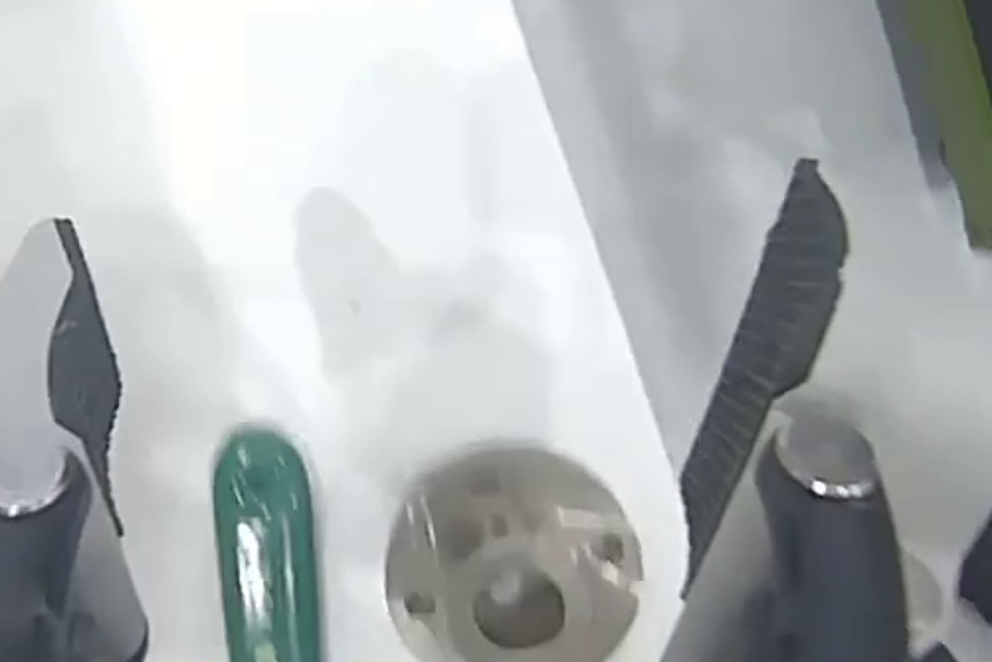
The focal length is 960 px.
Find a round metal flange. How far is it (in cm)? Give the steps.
Pixel: (515, 565)
Opposite edges: (387, 569), (640, 569)
Size in pixels = 640 - 387 = 253 px
Real size ≈ 5.5 cm
Depth = focal length × real size / size in pixels = 960 × 5.5 / 253 = 20.9 cm
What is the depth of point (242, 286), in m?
0.212
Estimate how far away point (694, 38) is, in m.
0.784
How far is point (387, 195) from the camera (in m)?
0.209
